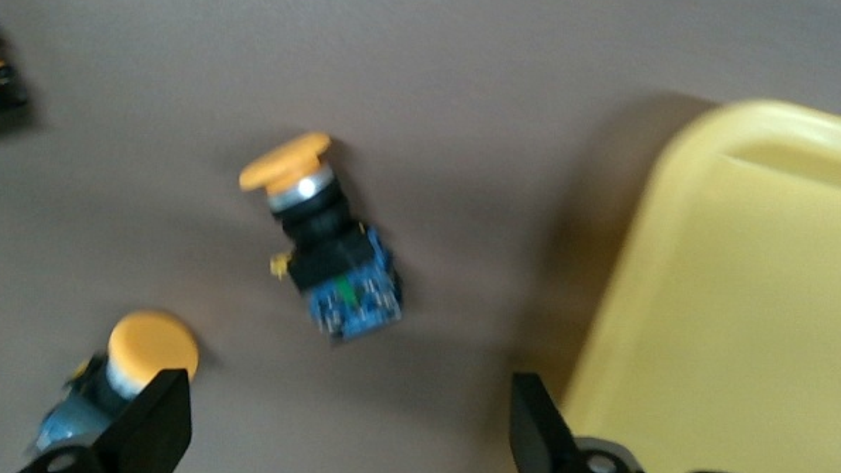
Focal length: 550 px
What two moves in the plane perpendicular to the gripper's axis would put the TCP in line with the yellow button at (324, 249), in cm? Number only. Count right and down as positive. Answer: -1.4, -3.2
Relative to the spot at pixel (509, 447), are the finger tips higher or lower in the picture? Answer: higher
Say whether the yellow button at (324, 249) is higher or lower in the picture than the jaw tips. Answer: higher
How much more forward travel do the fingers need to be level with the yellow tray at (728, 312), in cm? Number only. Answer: 6.5
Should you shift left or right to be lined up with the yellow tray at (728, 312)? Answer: right
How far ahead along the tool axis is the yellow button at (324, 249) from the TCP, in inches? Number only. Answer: 1.7
